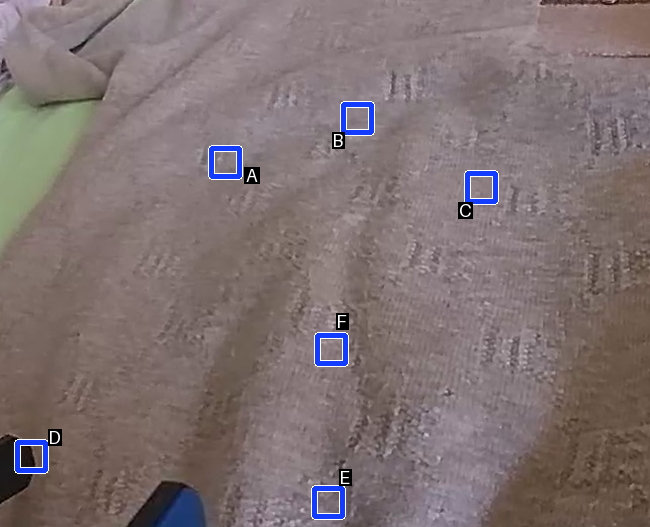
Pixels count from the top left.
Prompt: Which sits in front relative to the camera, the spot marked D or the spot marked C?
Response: spot marked D

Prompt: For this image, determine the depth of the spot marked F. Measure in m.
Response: 0.198

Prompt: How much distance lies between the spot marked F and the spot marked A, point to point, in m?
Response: 0.149

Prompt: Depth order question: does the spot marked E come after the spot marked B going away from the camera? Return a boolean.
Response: False

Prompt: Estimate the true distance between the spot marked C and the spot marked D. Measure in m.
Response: 0.195

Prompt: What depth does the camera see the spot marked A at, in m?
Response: 0.313

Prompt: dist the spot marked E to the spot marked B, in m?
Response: 0.187

